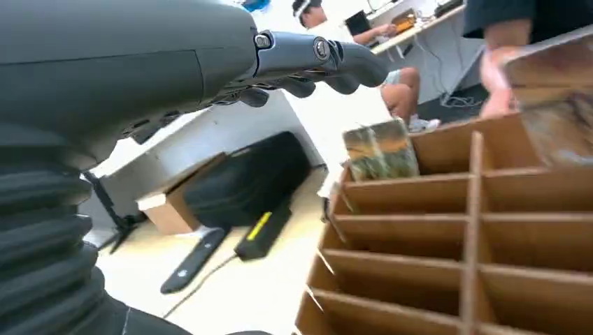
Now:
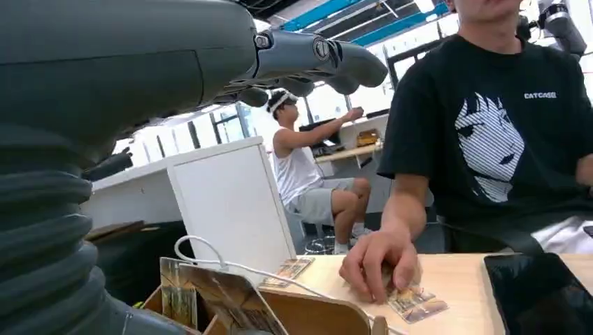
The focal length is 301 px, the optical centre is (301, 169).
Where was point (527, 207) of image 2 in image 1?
out of view
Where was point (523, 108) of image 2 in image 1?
out of view
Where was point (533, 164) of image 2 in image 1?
out of view
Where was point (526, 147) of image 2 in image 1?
out of view
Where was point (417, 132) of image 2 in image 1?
out of view
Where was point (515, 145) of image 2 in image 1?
out of view
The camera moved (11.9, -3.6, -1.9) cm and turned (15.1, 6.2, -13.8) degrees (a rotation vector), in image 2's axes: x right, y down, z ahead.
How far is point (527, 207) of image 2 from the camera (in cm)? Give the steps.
Match in image 1: out of view, so can't triangulate
Estimated depth ≈ 60.4 cm
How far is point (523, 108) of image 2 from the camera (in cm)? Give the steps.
Match in image 1: out of view, so can't triangulate
Estimated depth ≈ 60.5 cm
